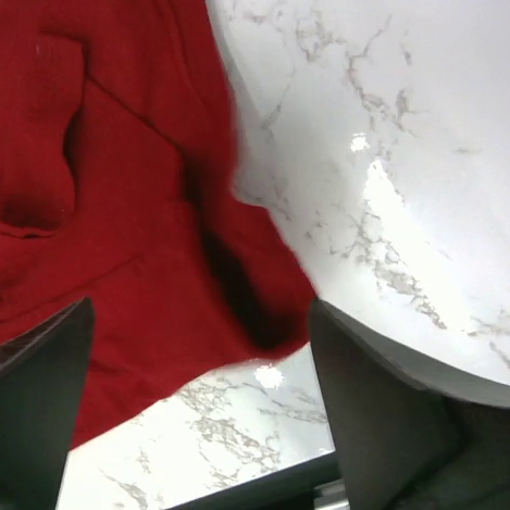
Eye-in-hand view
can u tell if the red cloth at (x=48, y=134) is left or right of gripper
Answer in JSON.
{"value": "left"}

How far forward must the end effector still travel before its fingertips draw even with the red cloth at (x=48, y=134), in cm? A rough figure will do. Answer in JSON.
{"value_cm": 14}

